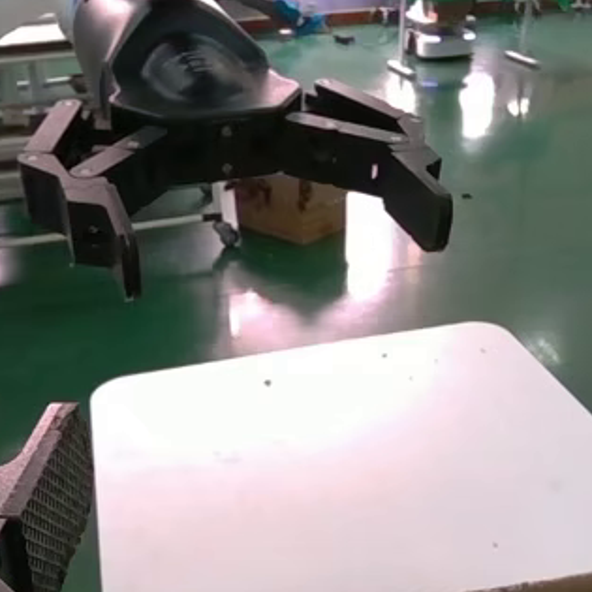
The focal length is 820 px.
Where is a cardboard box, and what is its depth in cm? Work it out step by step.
Pixel: (290, 209)
Opposite edges: (235, 196), (344, 222)
Apparent span = sqrt((344 - 235)^2 + (222 - 196)^2) = 112 px
Real span ≈ 43.7 cm
Depth = focal length * real span / apparent span = 820 * 43.7 / 112 = 319.9 cm
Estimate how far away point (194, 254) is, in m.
3.037
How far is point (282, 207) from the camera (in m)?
3.031
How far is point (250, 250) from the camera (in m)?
3.047
